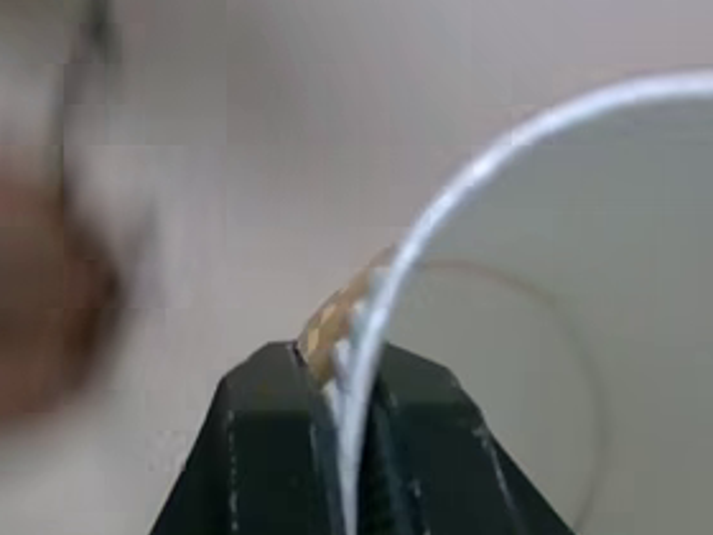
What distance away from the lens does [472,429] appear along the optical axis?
7.5 centimetres

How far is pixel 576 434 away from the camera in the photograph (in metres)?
0.15

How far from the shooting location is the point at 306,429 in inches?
2.86

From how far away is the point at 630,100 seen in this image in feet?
0.28

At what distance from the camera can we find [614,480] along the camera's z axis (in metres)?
0.15

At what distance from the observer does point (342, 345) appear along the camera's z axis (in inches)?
3.15

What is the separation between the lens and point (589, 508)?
0.500ft

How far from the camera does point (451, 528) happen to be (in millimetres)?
67
